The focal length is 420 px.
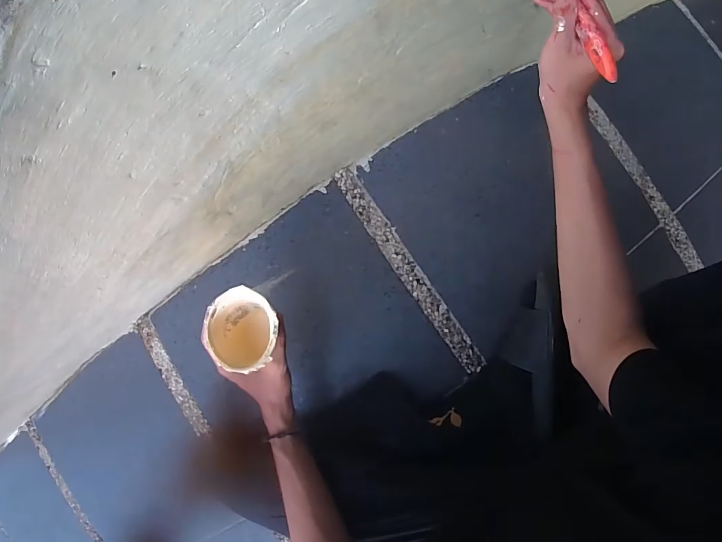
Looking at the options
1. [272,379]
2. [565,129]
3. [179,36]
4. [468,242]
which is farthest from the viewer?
[468,242]

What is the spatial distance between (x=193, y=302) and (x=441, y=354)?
40.4 cm

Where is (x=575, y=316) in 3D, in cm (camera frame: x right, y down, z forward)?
(20.7, 4.7, 36.7)

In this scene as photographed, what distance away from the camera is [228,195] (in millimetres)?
506

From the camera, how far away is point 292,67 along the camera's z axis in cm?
35.8

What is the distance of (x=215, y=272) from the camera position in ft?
2.125

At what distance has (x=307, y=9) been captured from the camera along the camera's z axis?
29.3 centimetres

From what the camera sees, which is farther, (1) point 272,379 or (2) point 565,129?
(1) point 272,379

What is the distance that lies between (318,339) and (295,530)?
0.285 metres

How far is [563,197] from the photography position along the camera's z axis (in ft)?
1.178

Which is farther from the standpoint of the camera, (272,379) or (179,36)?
(272,379)

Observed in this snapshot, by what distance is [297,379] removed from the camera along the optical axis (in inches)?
24.78

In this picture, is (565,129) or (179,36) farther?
(565,129)

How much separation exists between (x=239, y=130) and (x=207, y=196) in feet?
0.349

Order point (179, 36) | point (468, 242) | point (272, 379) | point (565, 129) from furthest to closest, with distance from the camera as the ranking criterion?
1. point (468, 242)
2. point (272, 379)
3. point (565, 129)
4. point (179, 36)

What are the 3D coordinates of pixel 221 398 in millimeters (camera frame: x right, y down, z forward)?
(-234, 208, 637)

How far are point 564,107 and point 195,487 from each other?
751 mm

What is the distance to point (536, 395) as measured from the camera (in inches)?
19.94

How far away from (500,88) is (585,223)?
39.6 centimetres

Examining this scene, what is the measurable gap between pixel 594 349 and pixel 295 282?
0.432 m

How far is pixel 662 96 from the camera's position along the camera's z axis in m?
0.588

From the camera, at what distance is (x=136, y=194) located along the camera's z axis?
368 mm

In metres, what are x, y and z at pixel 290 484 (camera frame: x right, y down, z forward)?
(-0.092, 0.253, 0.448)
